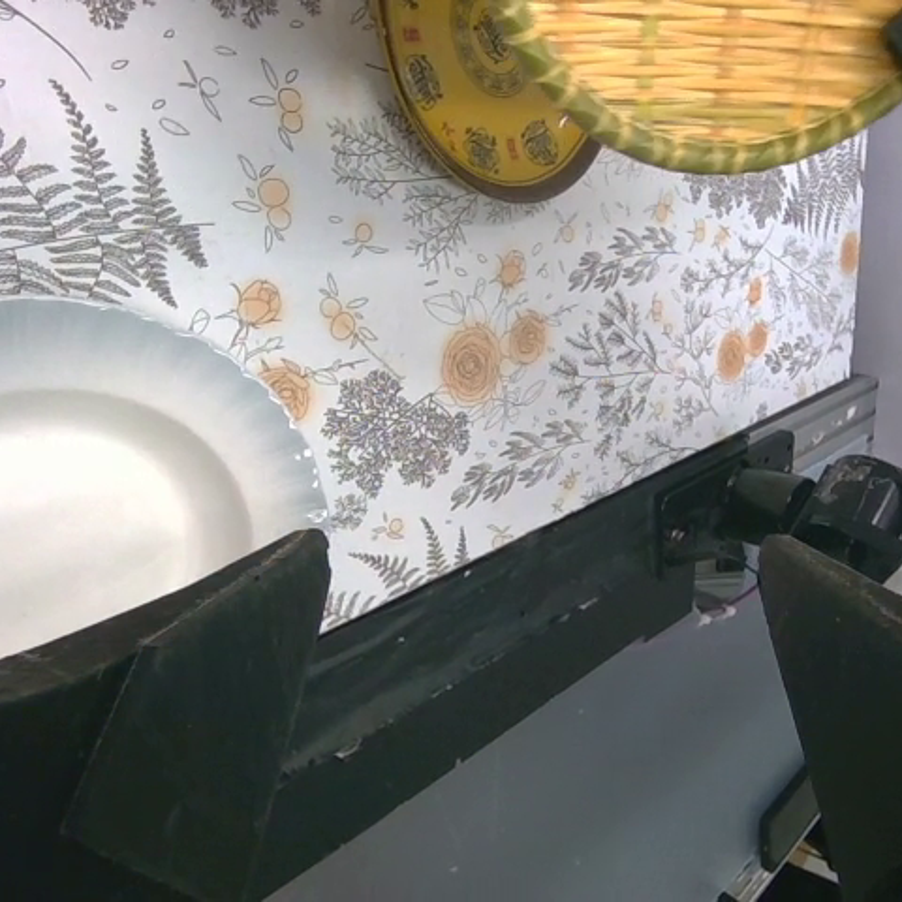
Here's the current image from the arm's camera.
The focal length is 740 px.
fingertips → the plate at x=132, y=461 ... 18.8 cm
